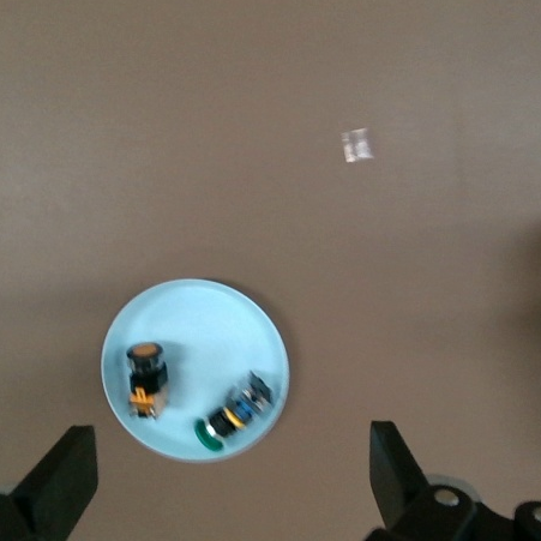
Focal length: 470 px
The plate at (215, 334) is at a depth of 0.467 m.
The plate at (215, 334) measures 0.186 m across.
